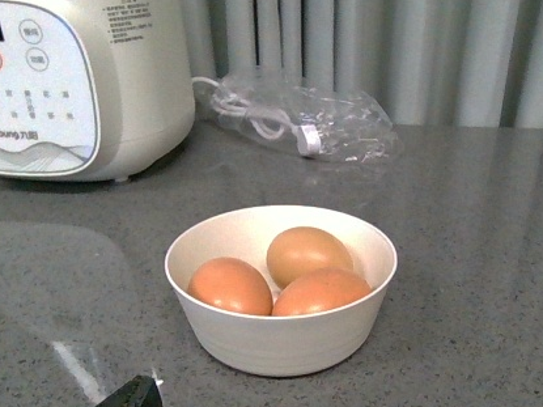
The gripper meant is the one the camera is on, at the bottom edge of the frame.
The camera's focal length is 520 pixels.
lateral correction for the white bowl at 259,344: Left.
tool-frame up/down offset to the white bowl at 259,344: Down by 7 cm.
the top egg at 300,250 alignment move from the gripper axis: Left by 2 cm, then down by 6 cm.
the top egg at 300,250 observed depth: 29 cm.
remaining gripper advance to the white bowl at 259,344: 11 cm.
